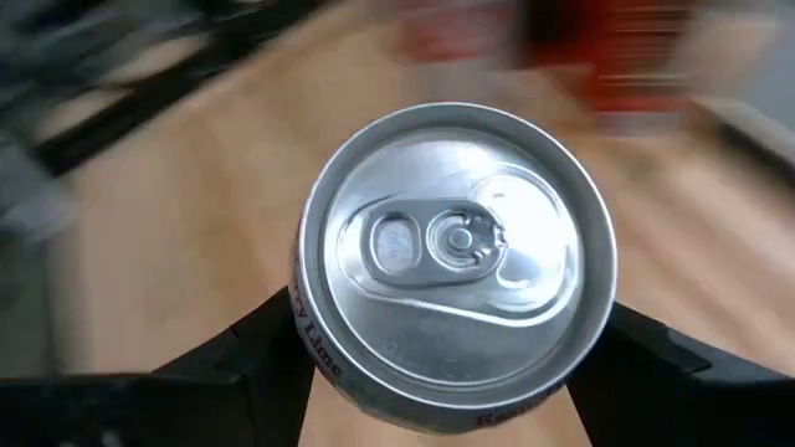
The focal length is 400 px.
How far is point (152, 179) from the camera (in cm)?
58.1
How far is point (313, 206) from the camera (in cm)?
8.0
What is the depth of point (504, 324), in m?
0.08
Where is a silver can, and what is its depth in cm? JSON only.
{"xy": [454, 284], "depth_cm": 7.9}
